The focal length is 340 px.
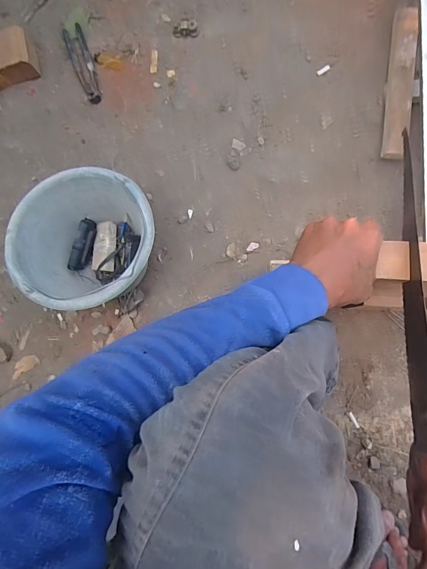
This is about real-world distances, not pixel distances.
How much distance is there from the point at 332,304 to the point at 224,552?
0.864 ft

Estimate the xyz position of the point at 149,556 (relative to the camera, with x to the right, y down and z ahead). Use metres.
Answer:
(-0.030, 0.126, 0.157)

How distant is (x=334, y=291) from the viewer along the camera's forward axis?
0.35 metres

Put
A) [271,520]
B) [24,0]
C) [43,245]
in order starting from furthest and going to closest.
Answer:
[24,0], [43,245], [271,520]

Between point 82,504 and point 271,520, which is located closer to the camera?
point 271,520

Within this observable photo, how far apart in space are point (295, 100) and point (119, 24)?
0.44 metres

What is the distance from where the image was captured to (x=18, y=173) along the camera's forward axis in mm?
770

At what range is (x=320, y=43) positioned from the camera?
0.72 meters

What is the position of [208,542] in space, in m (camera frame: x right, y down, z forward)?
(-0.002, 0.110, 0.144)

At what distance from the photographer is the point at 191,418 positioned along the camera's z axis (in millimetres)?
177

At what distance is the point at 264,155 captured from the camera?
70.3cm

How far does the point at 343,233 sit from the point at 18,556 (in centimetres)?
35.7

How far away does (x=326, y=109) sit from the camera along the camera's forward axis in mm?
697

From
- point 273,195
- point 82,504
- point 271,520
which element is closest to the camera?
point 271,520

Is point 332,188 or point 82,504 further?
point 332,188

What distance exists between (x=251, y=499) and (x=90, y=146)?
0.79 m

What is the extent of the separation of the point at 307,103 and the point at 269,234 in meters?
0.29

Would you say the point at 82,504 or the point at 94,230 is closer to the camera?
the point at 82,504

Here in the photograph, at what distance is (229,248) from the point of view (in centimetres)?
69.8

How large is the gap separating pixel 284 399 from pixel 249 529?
2.63 inches

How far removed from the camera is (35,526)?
0.15 m

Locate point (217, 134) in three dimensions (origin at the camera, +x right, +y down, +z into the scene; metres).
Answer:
(0.008, -0.320, 0.721)

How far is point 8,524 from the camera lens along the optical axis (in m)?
0.15
